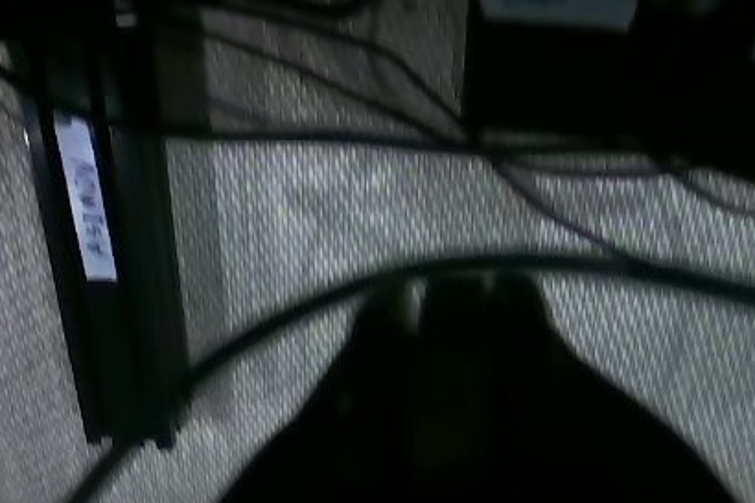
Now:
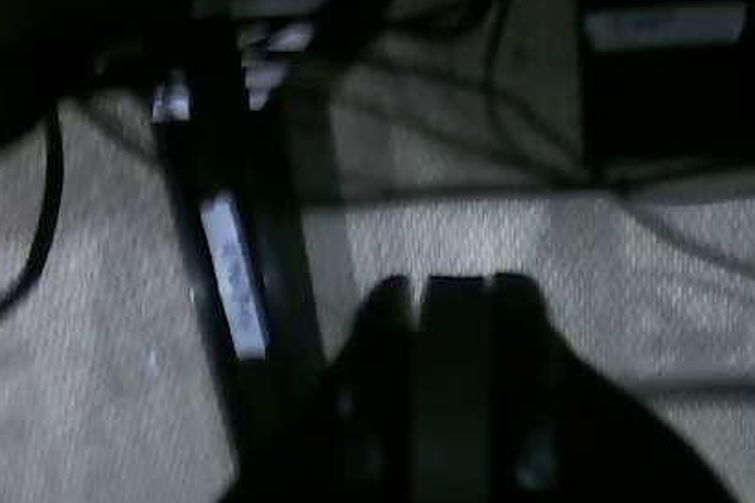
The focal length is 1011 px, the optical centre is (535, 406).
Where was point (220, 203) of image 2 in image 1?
[76, 122]
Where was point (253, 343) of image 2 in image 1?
[103, 264]
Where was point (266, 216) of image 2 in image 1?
[126, 141]
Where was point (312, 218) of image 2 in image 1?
[175, 145]
